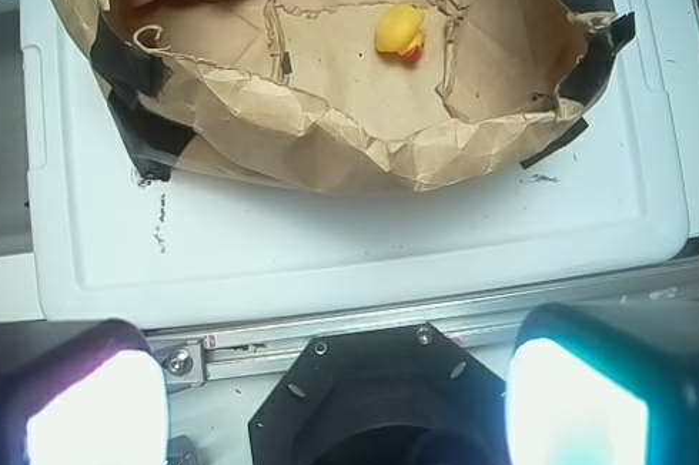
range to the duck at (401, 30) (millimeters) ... 278
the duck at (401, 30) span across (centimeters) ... 2.9
